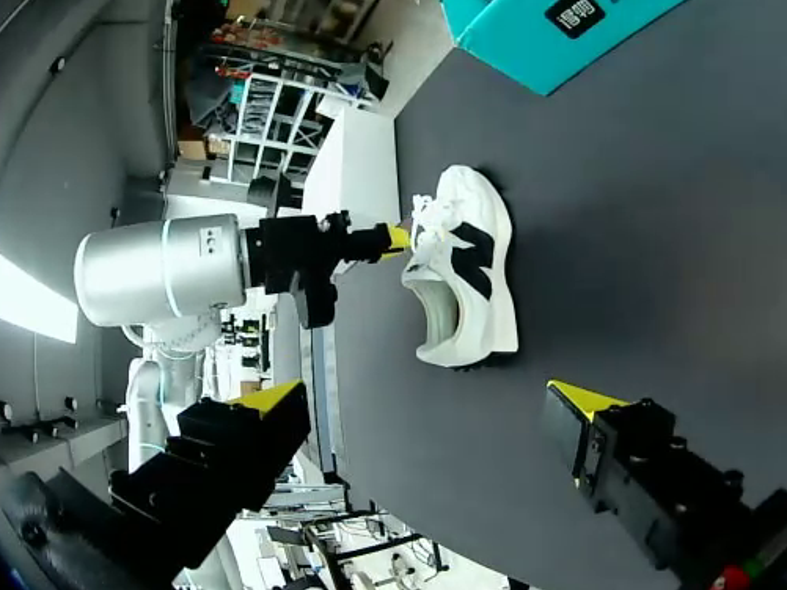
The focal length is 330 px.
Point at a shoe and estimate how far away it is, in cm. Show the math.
Pixel: (461, 229)
Endpoints: (403, 269), (505, 264)
Size in the image = sqrt((505 - 403)^2 + (269 - 264)^2) = 102 px
True size: about 13.2 cm
Depth = focal length * true size / size in the image = 330 * 13.2 / 102 = 42.7 cm
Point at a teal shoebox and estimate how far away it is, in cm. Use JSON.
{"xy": [569, 2], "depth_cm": 24.0}
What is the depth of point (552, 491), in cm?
31.3
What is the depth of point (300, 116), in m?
3.57
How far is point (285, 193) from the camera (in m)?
3.56
